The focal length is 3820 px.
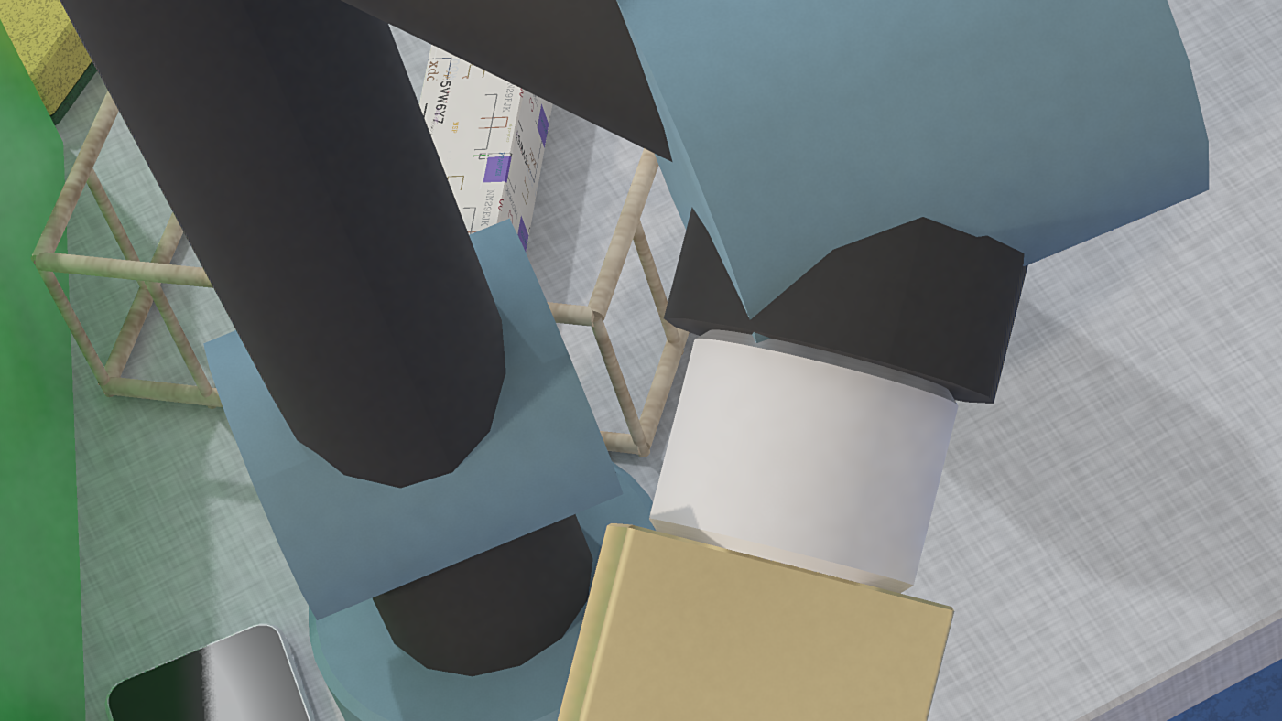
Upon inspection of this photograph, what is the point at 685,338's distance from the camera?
1531mm

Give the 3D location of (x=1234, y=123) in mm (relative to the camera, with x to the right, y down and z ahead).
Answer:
(240, -96, 1545)

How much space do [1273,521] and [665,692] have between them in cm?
57.6

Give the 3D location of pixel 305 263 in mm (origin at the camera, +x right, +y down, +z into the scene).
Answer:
(-101, -29, 1152)

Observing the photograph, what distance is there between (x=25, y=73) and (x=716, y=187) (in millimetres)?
813

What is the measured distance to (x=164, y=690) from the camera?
1477 millimetres

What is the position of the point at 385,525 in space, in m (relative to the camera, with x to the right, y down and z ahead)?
(-0.088, 0.057, 1.316)

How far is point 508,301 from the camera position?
1314mm

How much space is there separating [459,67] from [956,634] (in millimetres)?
346

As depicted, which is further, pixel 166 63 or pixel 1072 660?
pixel 1072 660

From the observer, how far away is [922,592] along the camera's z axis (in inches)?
56.68

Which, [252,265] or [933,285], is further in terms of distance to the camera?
[252,265]

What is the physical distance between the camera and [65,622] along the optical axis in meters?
1.49

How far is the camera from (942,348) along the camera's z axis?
35.33 inches

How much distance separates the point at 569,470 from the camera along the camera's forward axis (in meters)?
1.32

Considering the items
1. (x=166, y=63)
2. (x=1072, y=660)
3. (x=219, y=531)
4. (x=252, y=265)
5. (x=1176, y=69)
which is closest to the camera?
(x=1176, y=69)

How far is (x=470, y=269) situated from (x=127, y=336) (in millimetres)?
381

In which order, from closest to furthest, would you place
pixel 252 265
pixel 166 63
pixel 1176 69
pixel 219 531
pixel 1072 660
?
pixel 1176 69 < pixel 166 63 < pixel 252 265 < pixel 1072 660 < pixel 219 531

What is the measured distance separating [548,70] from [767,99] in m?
0.06

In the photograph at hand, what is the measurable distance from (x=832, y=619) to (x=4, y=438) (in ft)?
2.07

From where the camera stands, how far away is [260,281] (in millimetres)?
1166

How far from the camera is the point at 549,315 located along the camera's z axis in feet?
4.30

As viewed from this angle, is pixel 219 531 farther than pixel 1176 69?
Yes
